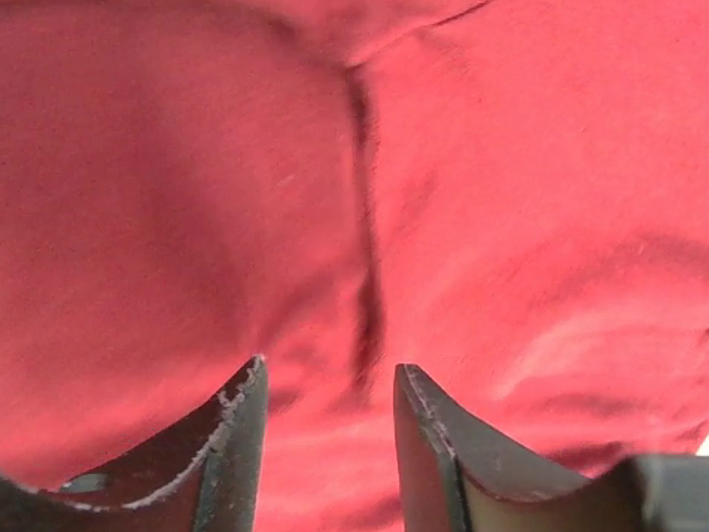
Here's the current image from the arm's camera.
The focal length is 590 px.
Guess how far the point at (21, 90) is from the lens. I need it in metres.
That's 0.108 metres.
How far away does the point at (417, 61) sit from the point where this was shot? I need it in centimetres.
Roughly 13.7 centimetres.
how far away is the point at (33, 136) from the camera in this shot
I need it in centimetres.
Roughly 11.2 centimetres from the viewpoint.
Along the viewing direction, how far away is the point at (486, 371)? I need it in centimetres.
Its depth is about 19.7 centimetres.
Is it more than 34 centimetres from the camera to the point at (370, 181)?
no
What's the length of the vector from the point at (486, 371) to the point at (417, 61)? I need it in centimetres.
Around 10.6 centimetres.
